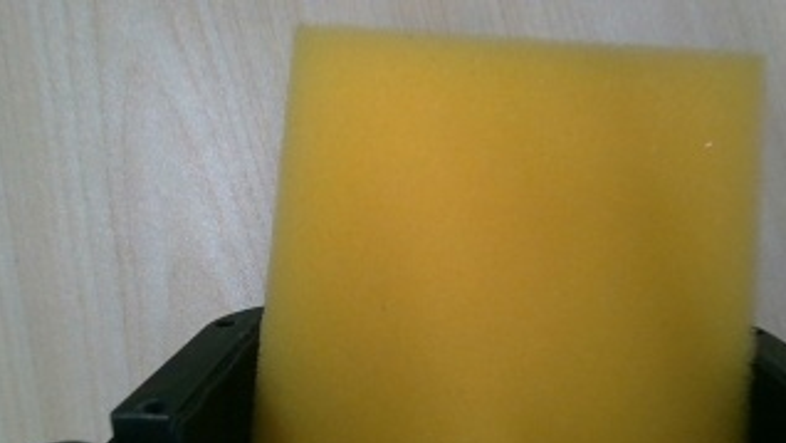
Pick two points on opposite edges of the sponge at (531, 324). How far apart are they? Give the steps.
Real size: about 6.1 cm
Edge pixels: (265, 309), (751, 338)
Apparent size = sqrt((751 - 265)^2 + (338 - 309)^2) = 487 px
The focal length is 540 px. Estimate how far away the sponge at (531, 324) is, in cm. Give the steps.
Depth = focal length * real size / apparent size = 540 * 6.1 / 487 = 6.8 cm
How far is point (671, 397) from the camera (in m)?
0.063
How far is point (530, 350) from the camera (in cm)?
6.2
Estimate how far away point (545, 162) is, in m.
0.064
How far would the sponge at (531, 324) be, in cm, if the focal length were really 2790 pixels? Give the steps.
Depth = focal length * real size / apparent size = 2790 * 6.1 / 487 = 34.9 cm
